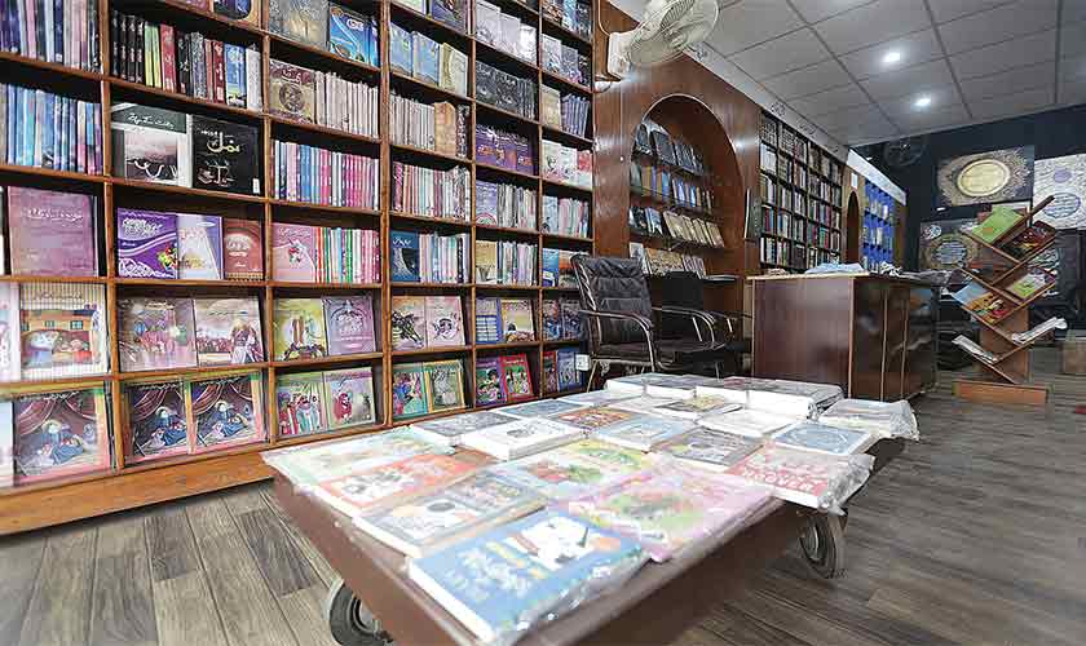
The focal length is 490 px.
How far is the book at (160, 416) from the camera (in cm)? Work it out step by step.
Endpoints: (156, 382), (156, 459)
Real size ≈ 27.6 cm
Size in the image = 459 − 382 = 77 px
Distance from the camera = focal length × real size ÷ size in the image = 490 × 27.6 ÷ 77 = 175.6 cm
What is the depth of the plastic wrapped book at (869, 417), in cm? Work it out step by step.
Endpoints: (816, 419), (918, 423)
Real size ≈ 25.5 cm
Size in the image = √((918 − 816)² + (423 − 419)²) = 102 px
Distance from the camera = focal length × real size ÷ size in the image = 490 × 25.5 ÷ 102 = 122.5 cm
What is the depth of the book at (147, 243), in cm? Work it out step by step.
Endpoints: (147, 210), (147, 278)
Real size ≈ 24.1 cm
Size in the image = 278 − 210 = 68 px
Distance from the camera = focal length × real size ÷ size in the image = 490 × 24.1 ÷ 68 = 173.7 cm
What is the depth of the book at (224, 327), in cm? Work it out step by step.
Endpoints: (195, 331), (261, 331)
Real size ≈ 26.3 cm
Size in the image = 261 − 195 = 66 px
Distance from the camera = focal length × real size ÷ size in the image = 490 × 26.3 ÷ 66 = 195.3 cm
